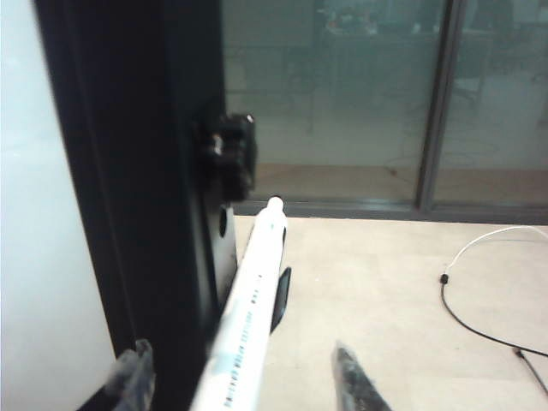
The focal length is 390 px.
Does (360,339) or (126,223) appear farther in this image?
(360,339)

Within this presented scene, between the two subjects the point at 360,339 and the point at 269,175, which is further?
the point at 269,175

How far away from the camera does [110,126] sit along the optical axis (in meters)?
0.085

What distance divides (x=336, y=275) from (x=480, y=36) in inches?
42.78

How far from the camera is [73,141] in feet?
0.306

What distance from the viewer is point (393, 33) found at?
1.539m

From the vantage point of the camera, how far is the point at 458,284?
4.684 feet

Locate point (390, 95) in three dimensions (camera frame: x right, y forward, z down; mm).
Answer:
(465, 1636, -456)

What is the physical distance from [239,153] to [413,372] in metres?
1.157

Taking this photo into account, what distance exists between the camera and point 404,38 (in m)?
1.545

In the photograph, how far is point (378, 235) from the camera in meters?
1.726

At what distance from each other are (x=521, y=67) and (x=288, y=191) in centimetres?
109.1

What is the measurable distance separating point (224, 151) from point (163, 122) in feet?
0.059

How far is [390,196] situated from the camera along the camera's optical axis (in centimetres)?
183.0

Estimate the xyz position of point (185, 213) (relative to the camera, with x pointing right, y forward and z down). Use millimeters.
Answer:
(-23, 94, 2)

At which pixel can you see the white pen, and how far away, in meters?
(255, 304), 0.117 meters

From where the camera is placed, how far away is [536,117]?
1664 millimetres

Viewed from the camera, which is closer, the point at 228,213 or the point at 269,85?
the point at 228,213

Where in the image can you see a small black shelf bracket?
[282, 300]
